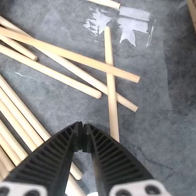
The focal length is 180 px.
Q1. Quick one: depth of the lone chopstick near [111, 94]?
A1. approx. 5.1 inches

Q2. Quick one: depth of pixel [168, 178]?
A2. approx. 5.0 inches

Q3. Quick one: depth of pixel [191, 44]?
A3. approx. 5.2 inches

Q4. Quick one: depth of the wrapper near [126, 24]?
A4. approx. 5.5 inches

